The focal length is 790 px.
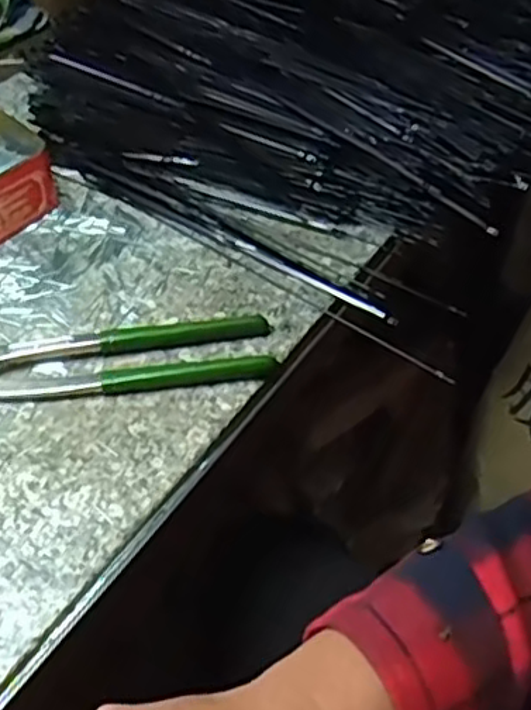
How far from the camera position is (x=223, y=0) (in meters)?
0.597

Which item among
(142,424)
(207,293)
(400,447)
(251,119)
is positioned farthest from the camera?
(400,447)

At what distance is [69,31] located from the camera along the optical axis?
24.02 inches

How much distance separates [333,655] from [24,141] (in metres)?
0.400

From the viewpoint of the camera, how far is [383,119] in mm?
525

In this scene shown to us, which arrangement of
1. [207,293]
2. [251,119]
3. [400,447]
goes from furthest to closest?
[400,447], [251,119], [207,293]

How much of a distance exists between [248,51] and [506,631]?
0.422m

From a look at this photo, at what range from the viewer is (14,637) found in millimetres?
363

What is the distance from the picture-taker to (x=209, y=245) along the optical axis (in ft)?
1.751

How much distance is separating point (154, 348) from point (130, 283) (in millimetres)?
61

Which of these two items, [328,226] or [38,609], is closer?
[38,609]

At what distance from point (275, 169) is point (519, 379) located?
0.379 m

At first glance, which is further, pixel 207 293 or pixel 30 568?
pixel 207 293

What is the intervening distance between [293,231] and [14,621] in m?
0.304

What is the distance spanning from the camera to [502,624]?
329mm

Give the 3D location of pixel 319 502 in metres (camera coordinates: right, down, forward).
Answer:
(0.063, 0.175, 0.976)

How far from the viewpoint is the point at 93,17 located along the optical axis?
2.002 feet

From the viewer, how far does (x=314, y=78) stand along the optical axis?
1.799 ft

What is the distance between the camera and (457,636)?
0.319m

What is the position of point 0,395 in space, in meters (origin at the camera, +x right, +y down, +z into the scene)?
(-0.150, 0.022, 0.443)

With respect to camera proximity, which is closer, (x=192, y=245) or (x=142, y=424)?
(x=142, y=424)

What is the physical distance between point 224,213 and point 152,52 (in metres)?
0.155

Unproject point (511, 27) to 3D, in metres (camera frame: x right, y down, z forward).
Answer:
(0.177, -0.235, 0.566)
